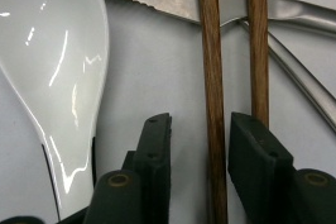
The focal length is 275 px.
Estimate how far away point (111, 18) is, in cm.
11.4
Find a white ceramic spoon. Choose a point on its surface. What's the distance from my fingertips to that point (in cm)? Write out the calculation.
Where the fingertips would meet: at (201, 134), depth: about 11.4 cm
White ceramic spoon: at (46, 60), depth: about 10.3 cm
Ahead = object depth - fingertip depth = 10.3 - 11.4 = -1.1 cm
Right of the fingertips: about -5.9 cm
Down from the fingertips: about -2.9 cm
Distance = sqrt(ahead^2 + right^2 + down^2) = sqrt((-1.1)^2 + (-5.9)^2 + (-2.9)^2) = 6.7 cm
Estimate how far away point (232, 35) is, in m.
0.119
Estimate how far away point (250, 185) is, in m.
0.080
